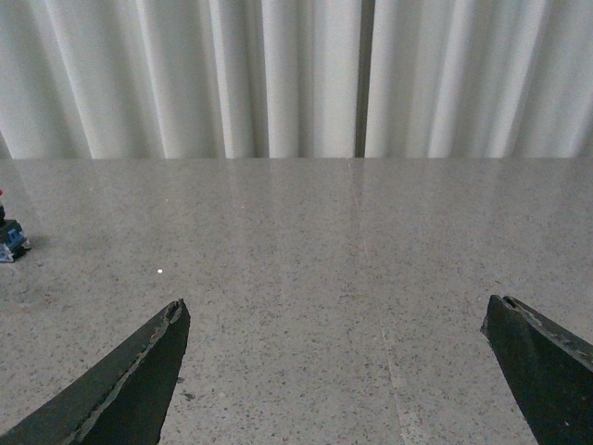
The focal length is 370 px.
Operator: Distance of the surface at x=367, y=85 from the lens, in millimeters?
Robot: Depth: 638 millimeters.
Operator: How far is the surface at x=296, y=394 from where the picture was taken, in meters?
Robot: The surface at x=296, y=394 sits about 0.262 meters away.
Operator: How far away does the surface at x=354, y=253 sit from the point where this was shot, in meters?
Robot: Close to 0.414 meters.
